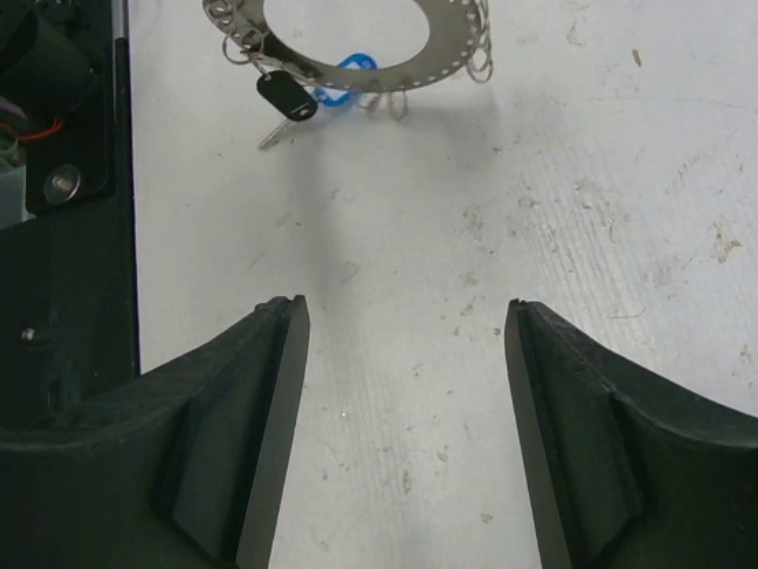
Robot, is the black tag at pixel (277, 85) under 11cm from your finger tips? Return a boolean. false
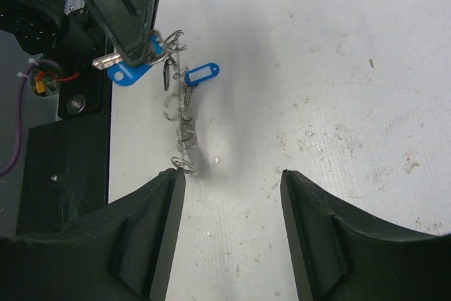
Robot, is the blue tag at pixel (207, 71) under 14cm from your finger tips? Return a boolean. false
